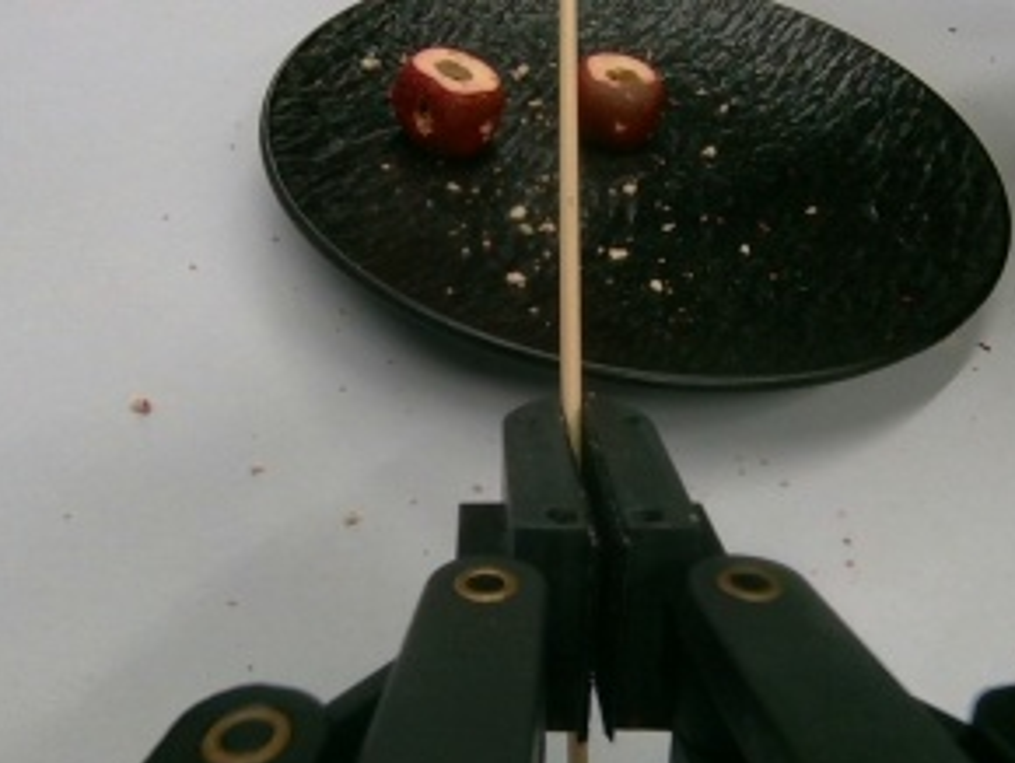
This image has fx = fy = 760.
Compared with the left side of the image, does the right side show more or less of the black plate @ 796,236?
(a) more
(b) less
a
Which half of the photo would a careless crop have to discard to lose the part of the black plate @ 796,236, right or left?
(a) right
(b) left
a
